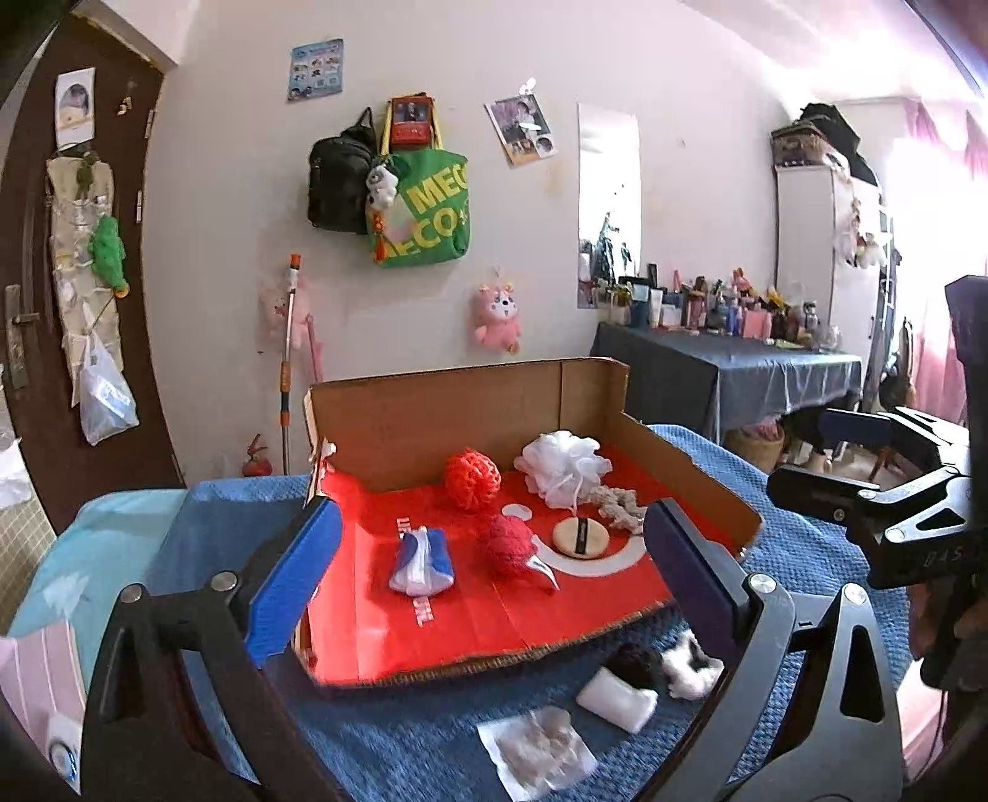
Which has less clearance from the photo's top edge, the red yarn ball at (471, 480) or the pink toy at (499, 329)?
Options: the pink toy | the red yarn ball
the pink toy
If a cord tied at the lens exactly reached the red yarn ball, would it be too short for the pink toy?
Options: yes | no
yes
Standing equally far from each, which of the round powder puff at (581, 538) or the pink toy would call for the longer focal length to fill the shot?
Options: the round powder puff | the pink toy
the round powder puff
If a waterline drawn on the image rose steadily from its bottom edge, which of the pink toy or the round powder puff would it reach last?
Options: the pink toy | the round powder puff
the pink toy
